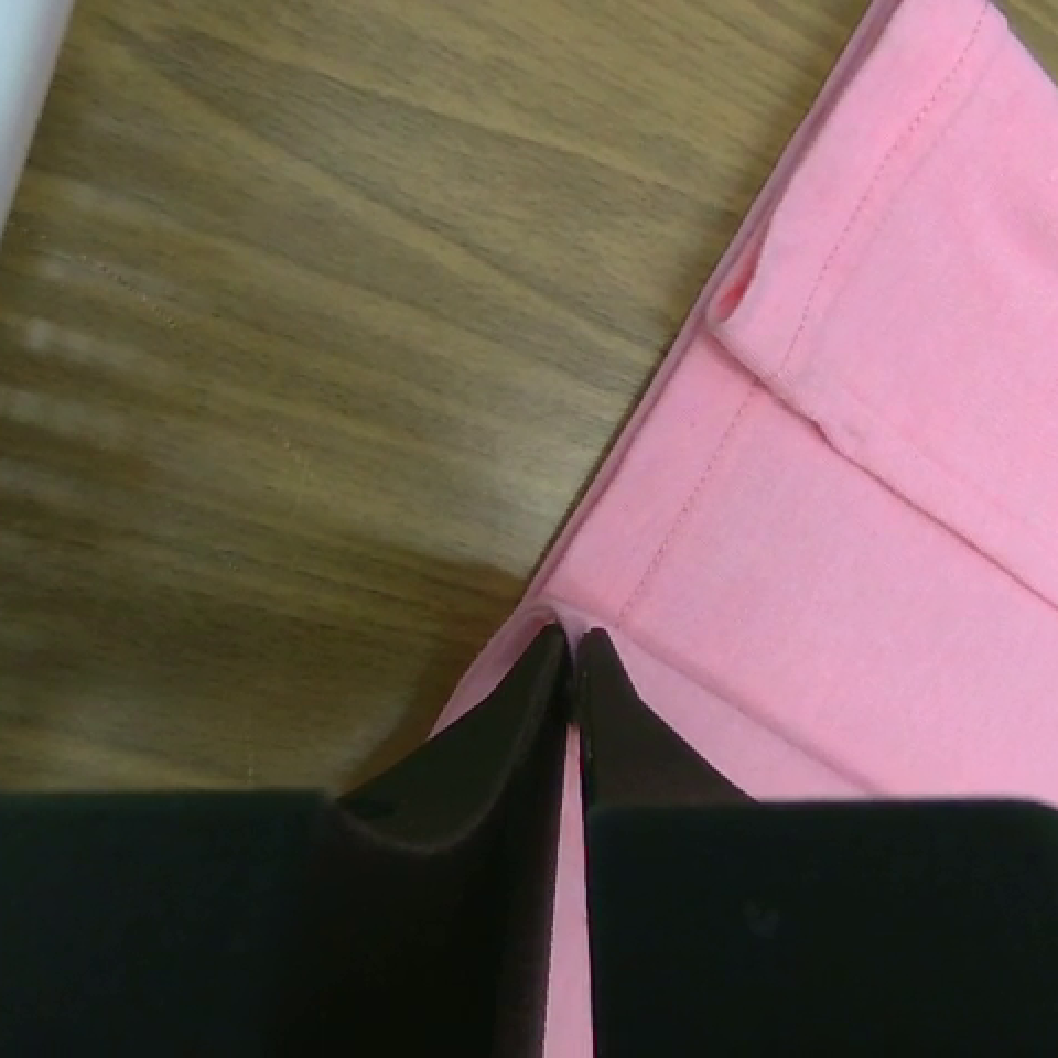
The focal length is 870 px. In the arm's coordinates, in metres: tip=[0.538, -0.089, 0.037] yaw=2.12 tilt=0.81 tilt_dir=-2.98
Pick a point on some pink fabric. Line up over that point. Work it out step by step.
Pink fabric: pixel (942, 519)
Where the gripper would land: (543, 612)
Offset right in the picture ≈ 0.094 m
Offset up in the picture ≈ 0.013 m
Picture right, in the arm's axes = (cos(yaw), sin(yaw)) = (cos(2.12), sin(2.12)) = (-0.522, 0.853)
Picture up, in the arm's axes = (-sin(yaw), cos(yaw)) = (-0.853, -0.522)
Move = offset right · picture right + offset up · picture up = 0.094 · (-0.522, 0.853) + 0.013 · (-0.853, -0.522) = (-0.060, 0.073) m
Target = tip + move = (0.538, -0.089) + (-0.060, 0.073) = (0.478, -0.016) m
Length of the move = √((-0.060)² + 0.073²) = 0.094 m
Lined up before moving (within 0.02 m)? 0.094 ≥ 0.02, so no
